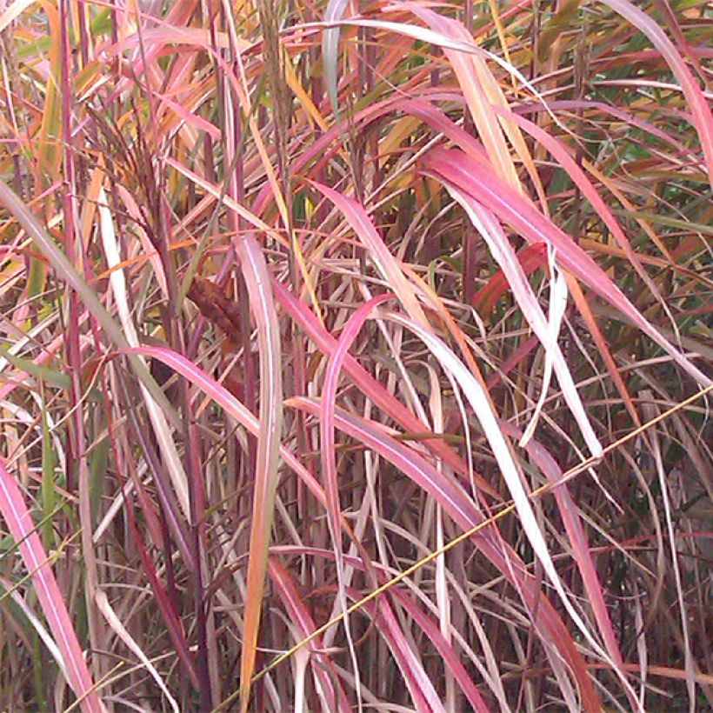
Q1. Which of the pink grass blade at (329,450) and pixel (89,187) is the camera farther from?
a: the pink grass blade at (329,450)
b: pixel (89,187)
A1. b

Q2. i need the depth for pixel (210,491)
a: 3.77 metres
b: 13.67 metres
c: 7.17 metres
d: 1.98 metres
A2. d

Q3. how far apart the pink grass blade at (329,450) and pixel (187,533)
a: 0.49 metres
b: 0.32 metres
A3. b

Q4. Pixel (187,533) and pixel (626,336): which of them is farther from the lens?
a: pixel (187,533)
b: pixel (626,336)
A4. b

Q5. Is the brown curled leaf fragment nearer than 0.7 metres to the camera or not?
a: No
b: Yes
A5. a

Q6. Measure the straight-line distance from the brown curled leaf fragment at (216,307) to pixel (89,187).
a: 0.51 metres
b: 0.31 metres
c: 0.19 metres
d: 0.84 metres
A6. b

